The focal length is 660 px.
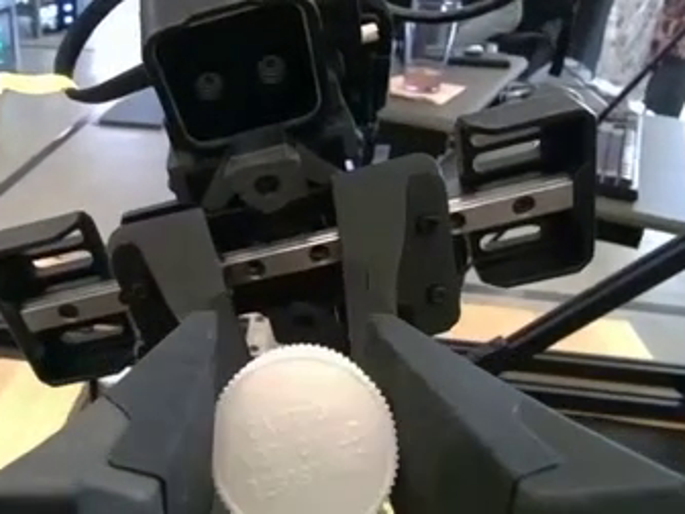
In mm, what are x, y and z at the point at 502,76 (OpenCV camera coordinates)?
(314, -364, 1382)

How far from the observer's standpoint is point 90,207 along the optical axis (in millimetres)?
2844

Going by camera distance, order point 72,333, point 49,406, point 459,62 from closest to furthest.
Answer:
1. point 72,333
2. point 49,406
3. point 459,62

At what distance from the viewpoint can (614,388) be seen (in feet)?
2.276

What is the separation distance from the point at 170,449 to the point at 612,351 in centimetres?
75.7

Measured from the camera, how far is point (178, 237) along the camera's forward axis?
0.574ft

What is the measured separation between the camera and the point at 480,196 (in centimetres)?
20.5

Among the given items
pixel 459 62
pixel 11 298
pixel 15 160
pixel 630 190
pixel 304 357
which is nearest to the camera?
pixel 304 357

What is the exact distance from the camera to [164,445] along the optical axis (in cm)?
6.4

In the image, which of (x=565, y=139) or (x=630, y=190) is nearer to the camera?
(x=565, y=139)

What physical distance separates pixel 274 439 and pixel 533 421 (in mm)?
32

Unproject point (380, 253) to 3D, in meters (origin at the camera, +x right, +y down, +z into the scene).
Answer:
(0.009, -0.001, 0.171)

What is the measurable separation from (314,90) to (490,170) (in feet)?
0.191

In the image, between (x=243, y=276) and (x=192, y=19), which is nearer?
(x=192, y=19)

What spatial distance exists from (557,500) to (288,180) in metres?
0.146

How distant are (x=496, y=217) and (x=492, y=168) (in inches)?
0.59

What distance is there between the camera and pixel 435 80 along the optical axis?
130.3 cm

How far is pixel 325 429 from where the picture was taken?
0.285 feet

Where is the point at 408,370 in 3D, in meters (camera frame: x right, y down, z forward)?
(0.008, 0.014, 0.087)

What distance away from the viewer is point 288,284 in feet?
0.651

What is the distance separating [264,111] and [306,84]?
0.015 metres

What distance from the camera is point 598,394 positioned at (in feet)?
2.217
